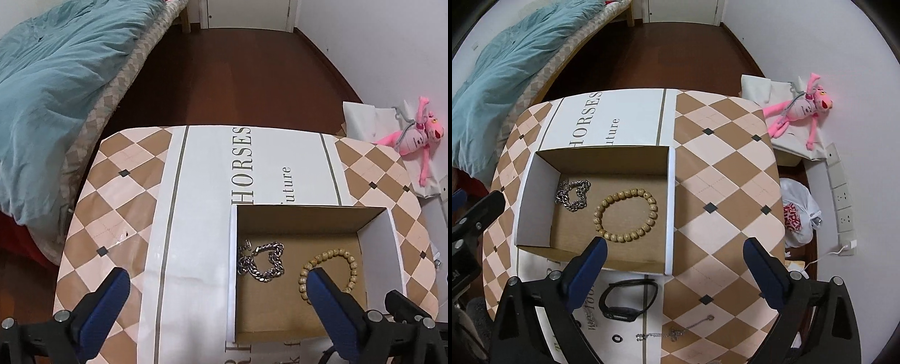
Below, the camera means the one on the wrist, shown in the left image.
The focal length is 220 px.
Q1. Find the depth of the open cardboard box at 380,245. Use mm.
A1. 198 millimetres.

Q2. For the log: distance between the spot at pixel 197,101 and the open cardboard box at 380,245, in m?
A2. 1.076 metres.

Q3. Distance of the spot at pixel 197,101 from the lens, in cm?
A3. 110.4 centimetres.

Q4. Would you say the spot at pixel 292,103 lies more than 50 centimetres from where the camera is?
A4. Yes.

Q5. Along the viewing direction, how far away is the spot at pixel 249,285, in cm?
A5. 21.9 centimetres.

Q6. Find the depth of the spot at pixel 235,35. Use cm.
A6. 170.6 centimetres.

